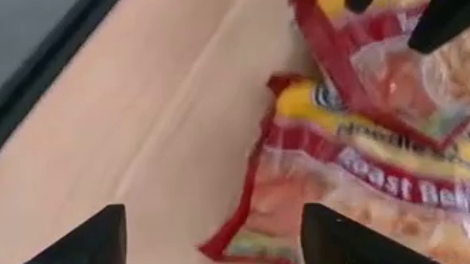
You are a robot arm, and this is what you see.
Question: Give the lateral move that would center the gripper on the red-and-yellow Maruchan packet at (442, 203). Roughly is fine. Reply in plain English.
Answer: The left/right gap between the gripper fingers and the red-and-yellow Maruchan packet at (442, 203) measures 4 inches to the right.

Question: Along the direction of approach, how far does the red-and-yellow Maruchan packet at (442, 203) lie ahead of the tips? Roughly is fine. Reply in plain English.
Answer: The approach depth from the fingertips to the red-and-yellow Maruchan packet at (442, 203) is about 3 inches.

